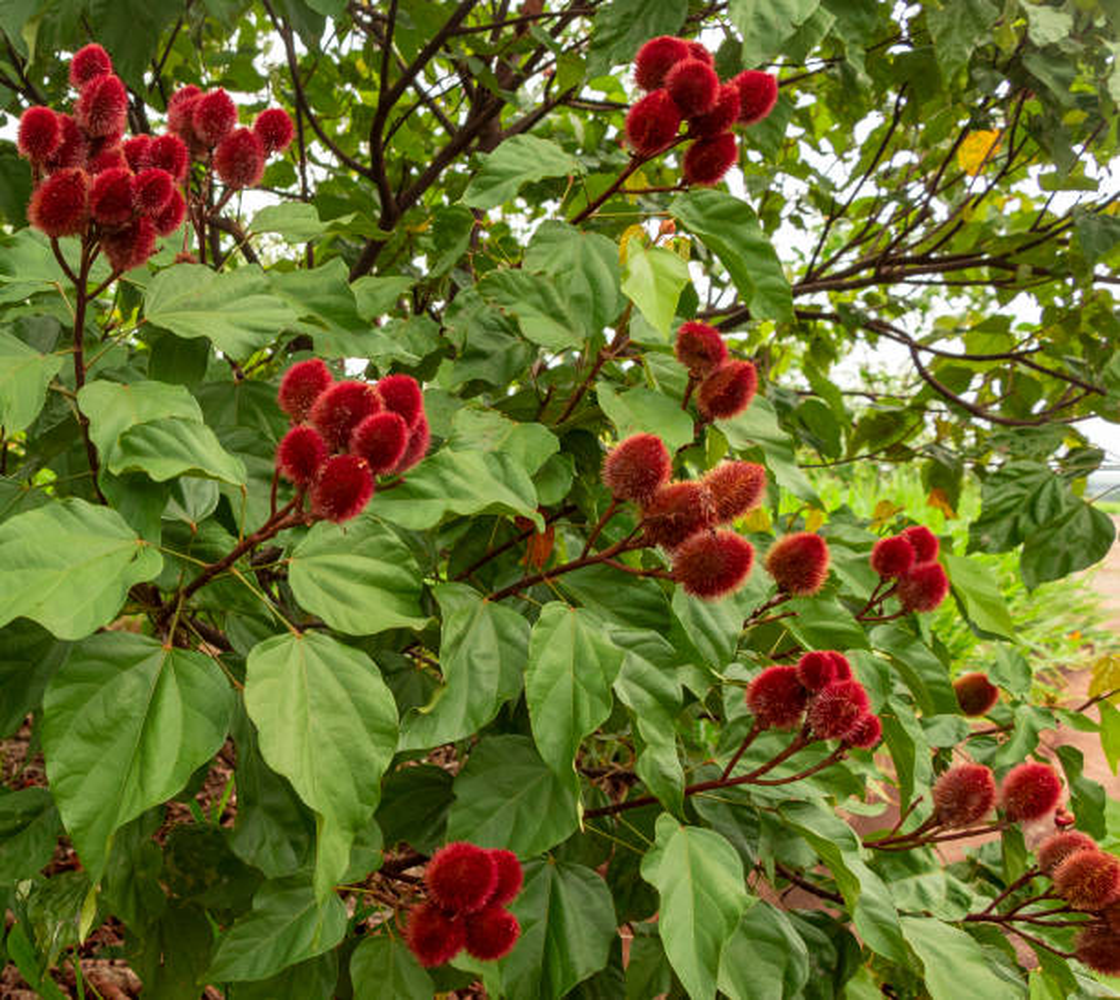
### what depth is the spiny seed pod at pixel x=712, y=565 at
72 centimetres

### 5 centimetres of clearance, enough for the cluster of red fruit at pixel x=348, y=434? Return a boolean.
False

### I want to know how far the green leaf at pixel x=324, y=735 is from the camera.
63 centimetres

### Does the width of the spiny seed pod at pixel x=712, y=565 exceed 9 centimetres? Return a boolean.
False

